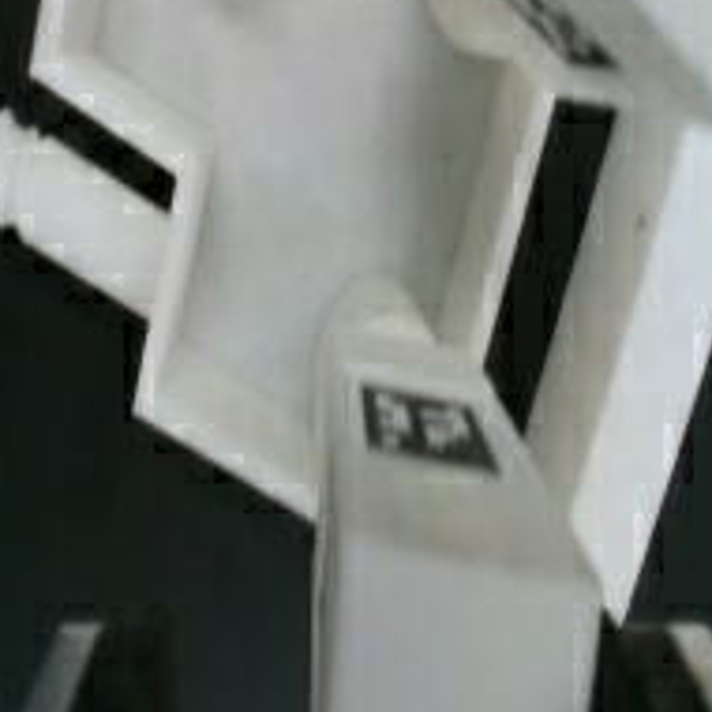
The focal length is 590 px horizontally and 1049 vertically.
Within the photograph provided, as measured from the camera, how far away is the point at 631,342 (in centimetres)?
14.3

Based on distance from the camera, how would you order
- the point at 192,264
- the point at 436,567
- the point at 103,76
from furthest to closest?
the point at 192,264 > the point at 103,76 > the point at 436,567

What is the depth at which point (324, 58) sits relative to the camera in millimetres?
149

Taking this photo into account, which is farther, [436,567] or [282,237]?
[282,237]

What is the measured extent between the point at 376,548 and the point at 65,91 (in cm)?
9.1

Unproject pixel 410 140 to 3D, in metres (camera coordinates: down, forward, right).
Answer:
(-0.032, 0.154, 0.014)

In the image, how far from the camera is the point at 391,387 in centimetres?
10.7

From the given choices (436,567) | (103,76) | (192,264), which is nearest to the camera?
(436,567)

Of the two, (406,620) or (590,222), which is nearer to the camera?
(406,620)

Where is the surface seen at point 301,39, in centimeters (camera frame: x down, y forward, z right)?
(-4.5, 14.8, -1.4)

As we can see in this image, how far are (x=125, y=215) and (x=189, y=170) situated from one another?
0.83 inches

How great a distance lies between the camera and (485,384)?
0.117m

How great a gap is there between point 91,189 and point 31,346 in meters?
0.036

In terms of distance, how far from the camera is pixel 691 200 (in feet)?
0.452

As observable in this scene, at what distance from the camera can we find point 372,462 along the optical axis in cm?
8.4

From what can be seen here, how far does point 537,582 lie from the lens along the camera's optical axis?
0.071m

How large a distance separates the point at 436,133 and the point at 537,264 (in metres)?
0.035

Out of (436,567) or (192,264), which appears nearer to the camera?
(436,567)

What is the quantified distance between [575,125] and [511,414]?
0.154ft

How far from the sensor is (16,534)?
160 millimetres

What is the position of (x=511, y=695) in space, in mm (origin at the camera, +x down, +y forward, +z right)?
(23, 72, 19)

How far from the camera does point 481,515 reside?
79 millimetres

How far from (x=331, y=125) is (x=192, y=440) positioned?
5.7 centimetres
